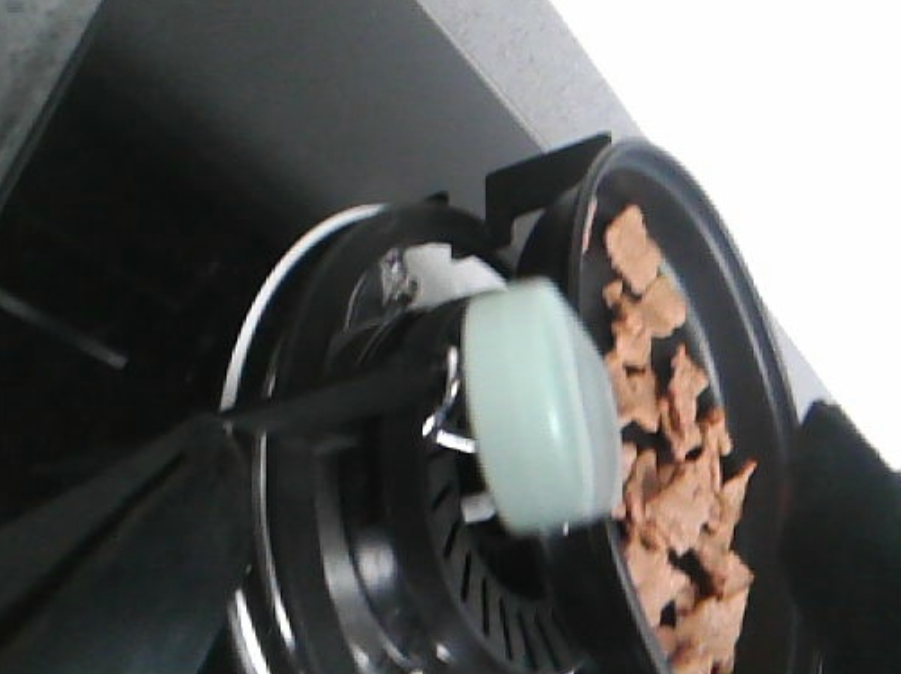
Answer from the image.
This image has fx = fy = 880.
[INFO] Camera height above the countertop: 0.175 m
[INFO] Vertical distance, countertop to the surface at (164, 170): 0.000 m
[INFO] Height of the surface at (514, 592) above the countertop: 0.029 m
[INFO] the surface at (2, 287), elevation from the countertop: 0.000 m
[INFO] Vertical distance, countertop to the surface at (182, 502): 0.098 m
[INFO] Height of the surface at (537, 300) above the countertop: 0.121 m
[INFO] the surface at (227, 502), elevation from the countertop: 0.094 m
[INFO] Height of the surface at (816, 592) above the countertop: 0.143 m
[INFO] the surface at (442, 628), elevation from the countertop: 0.024 m
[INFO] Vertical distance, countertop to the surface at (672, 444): 0.067 m
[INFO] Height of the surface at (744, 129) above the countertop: 0.046 m
